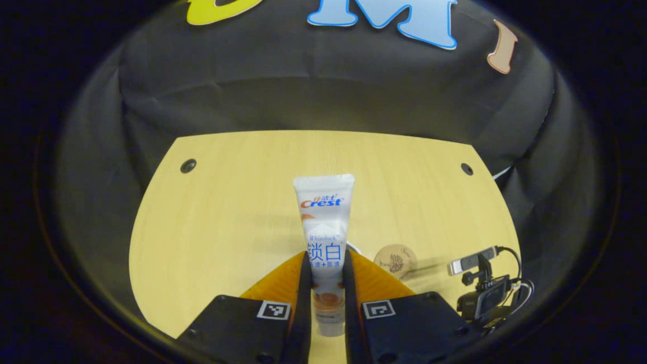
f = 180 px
Is the coaster at pixel column 396, row 259 less than 800 mm from the camera?
=> Yes.
How far from the camera would you say the bench at pixel column 220, row 209 is?
=> About 356 mm.
Of pixel column 343, row 115 and pixel column 290, row 54, is the latter farther from the camera?
=> No.
What's the length of the vector from the coaster at pixel column 396, row 259 to the bench at pixel column 220, row 209?
=> About 400 mm.
Can you tell if pixel column 317, row 217 is closer to the camera than pixel column 447, row 202?
=> Yes.
Depth check: which is nearer the camera, pixel column 304, row 208 or pixel column 358, row 107?
=> Pixel column 304, row 208.
Quick sanity check: pixel column 384, row 170 more than 1000 mm out from the camera?
=> No.
